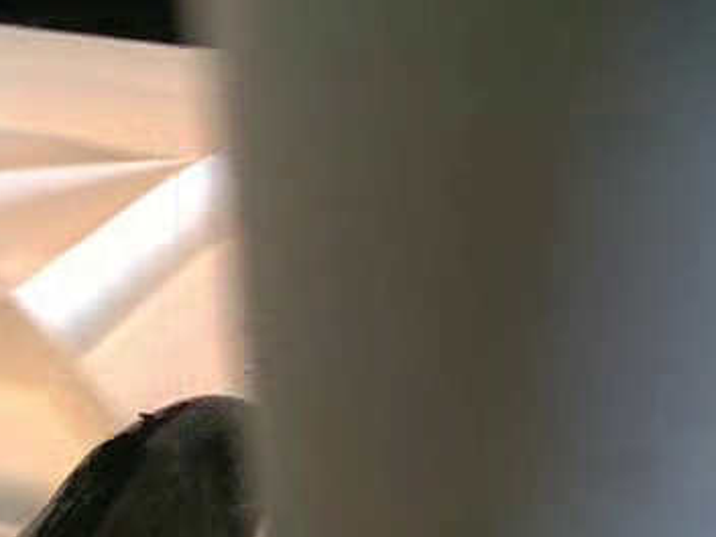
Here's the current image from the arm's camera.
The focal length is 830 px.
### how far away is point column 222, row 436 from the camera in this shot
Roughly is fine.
9 cm

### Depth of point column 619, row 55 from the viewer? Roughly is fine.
7 cm

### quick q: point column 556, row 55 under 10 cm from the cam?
Yes

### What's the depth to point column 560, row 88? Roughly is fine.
7 cm

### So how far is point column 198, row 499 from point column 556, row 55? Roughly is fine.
5 cm

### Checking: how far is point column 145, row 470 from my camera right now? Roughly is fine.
8 cm

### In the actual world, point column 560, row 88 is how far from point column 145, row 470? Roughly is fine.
5 cm

